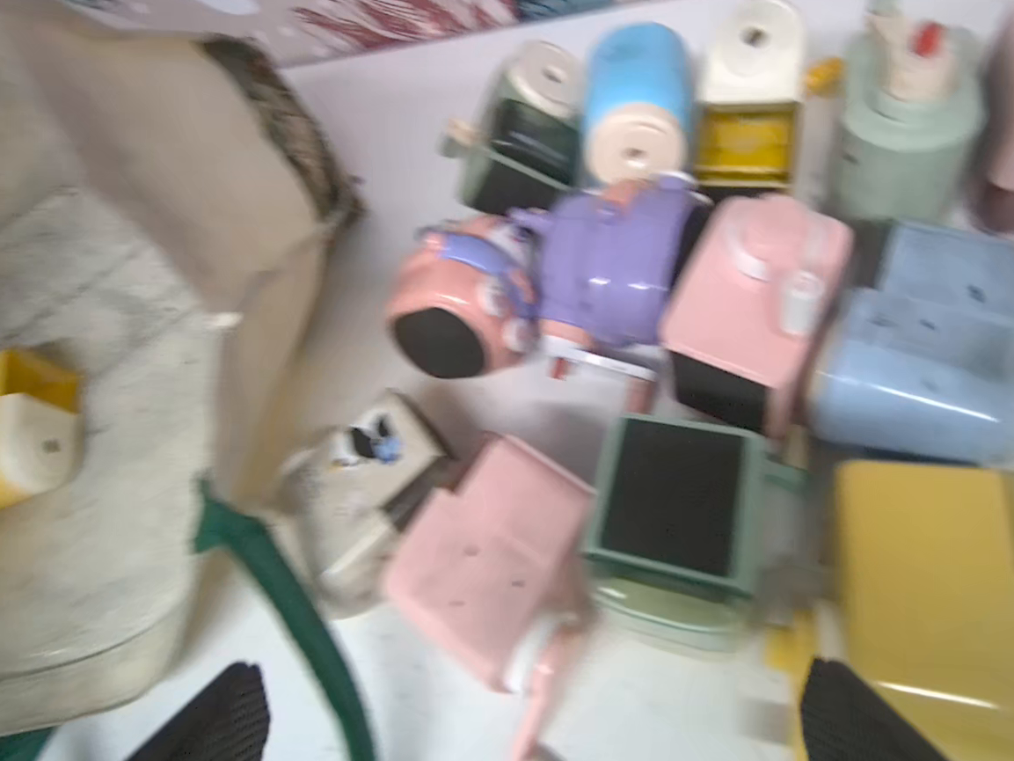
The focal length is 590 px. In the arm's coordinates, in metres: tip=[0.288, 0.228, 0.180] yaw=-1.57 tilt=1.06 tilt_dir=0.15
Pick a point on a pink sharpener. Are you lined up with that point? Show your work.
Pink sharpener: pixel (484, 578)
Where the gripper would land if lowered straight down: (651, 739)
Offset right in the image ≈ -0.053 m
Offset up in the image ≈ 0.047 m
Image right, in the arm's axes = (cos(yaw), sin(yaw)) = (cos(-1.57), sin(-1.57)) = (0.001, -1.000)
Image up, in the arm's axes = (-sin(yaw), cos(yaw)) = (1.000, 0.001)
Move = offset right · image right + offset up · image up = -0.053 · (0.001, -1.000) + 0.047 · (1.000, 0.001) = (0.047, 0.053) m
New position = tip + move = (0.288, 0.228) + (0.047, 0.053) = (0.335, 0.281) m
Distance to move = √(0.047² + 0.053²) = 0.071 m
Lined up (within 0.02 m)? 0.071 ≥ 0.02, so no
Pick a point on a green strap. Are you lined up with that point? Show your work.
Green strap: pixel (232, 530)
Where the gripper would land if lowered straight down: (651, 739)
Offset right in the image ≈ -0.150 m
Offset up in the image ≈ 0.064 m
Image right, in the arm's axes = (cos(yaw), sin(yaw)) = (cos(-1.57), sin(-1.57)) = (0.001, -1.000)
Image up, in the arm's axes = (-sin(yaw), cos(yaw)) = (1.000, 0.001)
Move = offset right · image right + offset up · image up = -0.150 · (0.001, -1.000) + 0.064 · (1.000, 0.001) = (0.064, 0.150) m
New position = tip + move = (0.288, 0.228) + (0.064, 0.150) = (0.352, 0.378) m
Distance to move = √(0.064² + 0.150²) = 0.163 m
Lined up (within 0.02 m)? 0.163 ≥ 0.02, so no
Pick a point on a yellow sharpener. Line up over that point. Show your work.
Yellow sharpener: pixel (3, 428)
Where the gripper would land if lowered straight down: (651, 739)
Offset right in the image ≈ -0.352 m
Offset up in the image ≈ 0.142 m
Image right, in the arm's axes = (cos(yaw), sin(yaw)) = (cos(-1.57), sin(-1.57)) = (0.001, -1.000)
Image up, in the arm's axes = (-sin(yaw), cos(yaw)) = (1.000, 0.001)
Move = offset right · image right + offset up · image up = -0.352 · (0.001, -1.000) + 0.142 · (1.000, 0.001) = (0.142, 0.352) m
New position = tip + move = (0.288, 0.228) + (0.142, 0.352) = (0.430, 0.580) m
Distance to move = √(0.142² + 0.352²) = 0.380 m
Already lined up (within 0.02 m)? 0.380 ≥ 0.02, so no
